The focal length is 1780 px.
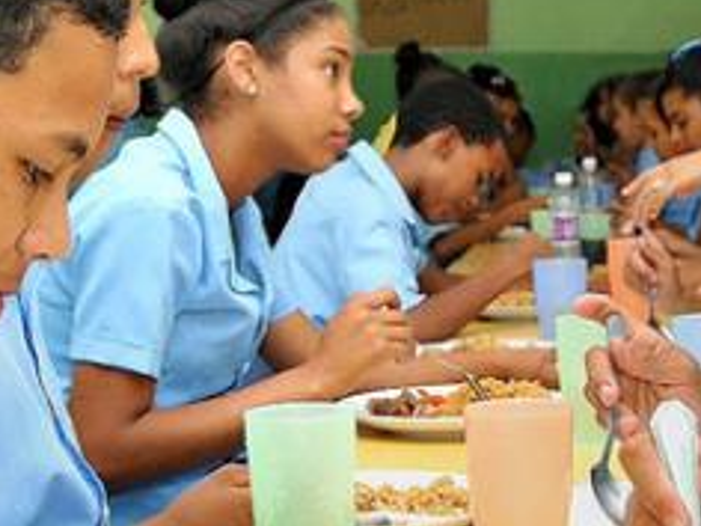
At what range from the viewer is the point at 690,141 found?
18.2ft

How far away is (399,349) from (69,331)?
1.40 ft

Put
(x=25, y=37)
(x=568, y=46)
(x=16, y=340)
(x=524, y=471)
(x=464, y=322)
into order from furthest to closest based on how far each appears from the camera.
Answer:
1. (x=568, y=46)
2. (x=464, y=322)
3. (x=16, y=340)
4. (x=524, y=471)
5. (x=25, y=37)

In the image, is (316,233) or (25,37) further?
(316,233)

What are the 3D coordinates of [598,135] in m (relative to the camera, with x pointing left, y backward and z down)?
(-1.28, -9.15, -0.66)

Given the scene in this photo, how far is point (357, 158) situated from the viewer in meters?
3.85

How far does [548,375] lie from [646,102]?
5301 mm

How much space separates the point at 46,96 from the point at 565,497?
0.55 meters

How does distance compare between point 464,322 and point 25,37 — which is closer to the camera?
point 25,37

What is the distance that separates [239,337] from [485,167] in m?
2.18

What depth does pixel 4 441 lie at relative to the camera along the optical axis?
1.68 m

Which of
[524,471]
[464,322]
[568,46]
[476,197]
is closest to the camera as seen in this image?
[524,471]

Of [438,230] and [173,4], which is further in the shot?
[438,230]

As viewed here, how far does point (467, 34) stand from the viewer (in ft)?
33.5

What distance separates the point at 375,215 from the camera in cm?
366

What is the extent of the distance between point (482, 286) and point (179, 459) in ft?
4.55

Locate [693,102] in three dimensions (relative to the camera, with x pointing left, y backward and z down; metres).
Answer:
(-1.07, -5.53, -0.51)

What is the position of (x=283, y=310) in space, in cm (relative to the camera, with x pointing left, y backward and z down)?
(11, -314, 8)

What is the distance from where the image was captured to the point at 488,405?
1.45 m

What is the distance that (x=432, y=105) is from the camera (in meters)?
4.72

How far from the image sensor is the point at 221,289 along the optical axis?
255 centimetres

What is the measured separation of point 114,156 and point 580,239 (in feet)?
6.63

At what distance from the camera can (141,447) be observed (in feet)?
7.55
